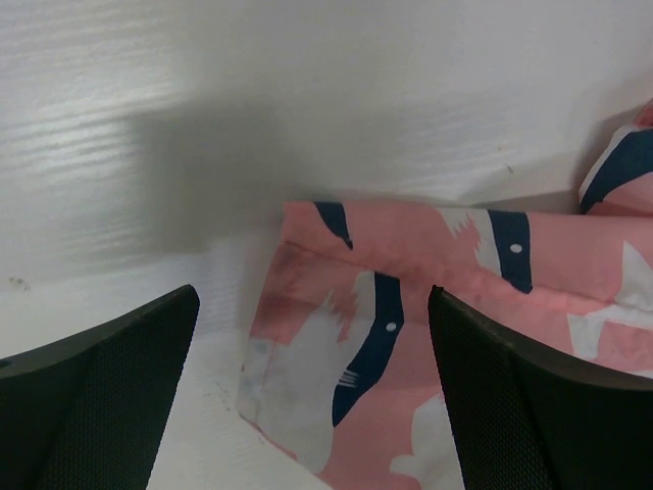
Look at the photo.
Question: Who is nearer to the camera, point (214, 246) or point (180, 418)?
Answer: point (214, 246)

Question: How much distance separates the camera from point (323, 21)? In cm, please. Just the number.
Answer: 14.5

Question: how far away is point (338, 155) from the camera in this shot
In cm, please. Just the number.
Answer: 16.5

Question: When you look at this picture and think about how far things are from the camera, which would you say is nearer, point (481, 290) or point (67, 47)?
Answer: point (67, 47)

